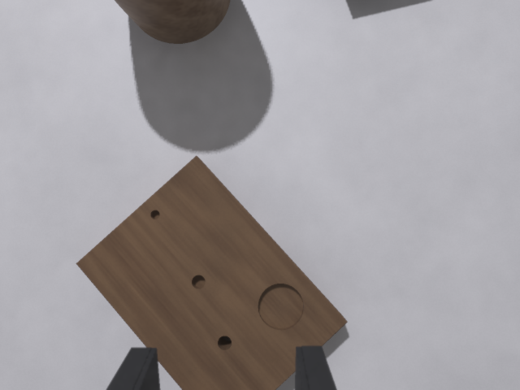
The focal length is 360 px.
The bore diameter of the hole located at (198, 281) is 0.008 m.
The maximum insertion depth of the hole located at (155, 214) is 0.004 m.
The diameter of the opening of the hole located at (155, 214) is 0.006 m.
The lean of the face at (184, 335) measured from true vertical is 90 deg.
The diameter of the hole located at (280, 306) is 0.026 m.
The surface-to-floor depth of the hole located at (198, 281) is 0.005 m.
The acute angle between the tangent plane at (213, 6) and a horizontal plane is 84 deg.
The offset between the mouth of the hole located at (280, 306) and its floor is 0.004 m.
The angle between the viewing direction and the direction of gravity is 5 deg.
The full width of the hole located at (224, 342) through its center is 0.008 m.
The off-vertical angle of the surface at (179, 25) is 6 deg.
